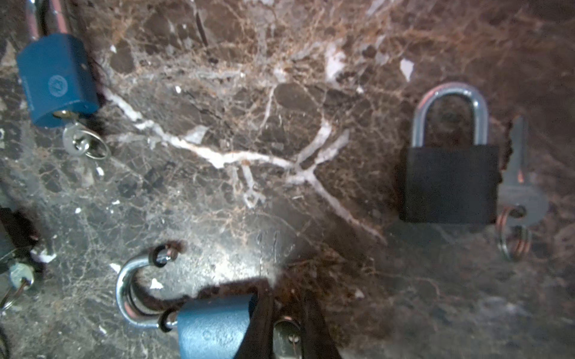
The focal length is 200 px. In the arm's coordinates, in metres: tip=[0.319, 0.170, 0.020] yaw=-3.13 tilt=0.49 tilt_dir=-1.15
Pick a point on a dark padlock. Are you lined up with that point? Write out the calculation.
Dark padlock: at (452, 177)
Where the gripper would land: (285, 292)
Gap right in the image ≈ 0.066 m
Gap up in the image ≈ 0.054 m
Image right, in the arm's axes = (cos(yaw), sin(yaw)) = (cos(-3.13), sin(-3.13)) = (-1.000, -0.012)
Image up, in the arm's axes = (-sin(yaw), cos(yaw)) = (0.012, -1.000)
Move = gap right × image right + gap up × image up = 0.066 × (-1.000, -0.012) + 0.054 × (0.012, -1.000) = (-0.065, -0.055) m
Target = tip + move = (0.319, 0.170) + (-0.065, -0.055) = (0.254, 0.115) m
Distance to move = √((-0.065)² + (-0.055)²) = 0.085 m
Lined up (within 0.02 m)? 0.085 ≥ 0.02, so no
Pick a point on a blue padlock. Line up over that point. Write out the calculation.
Blue padlock: at (58, 85)
Where the gripper would land: (285, 292)
Gap right in the image ≈ -0.113 m
Gap up in the image ≈ 0.099 m
Image right, in the arm's axes = (cos(yaw), sin(yaw)) = (cos(-3.13), sin(-3.13)) = (-1.000, -0.012)
Image up, in the arm's axes = (-sin(yaw), cos(yaw)) = (0.012, -1.000)
Move = gap right × image right + gap up × image up = -0.113 × (-1.000, -0.012) + 0.099 × (0.012, -1.000) = (0.114, -0.098) m
Target = tip + move = (0.319, 0.170) + (0.114, -0.098) = (0.433, 0.072) m
Distance to move = √(0.114² + (-0.098)²) = 0.150 m
Lined up already (within 0.02 m)? 0.150 ≥ 0.02, so no
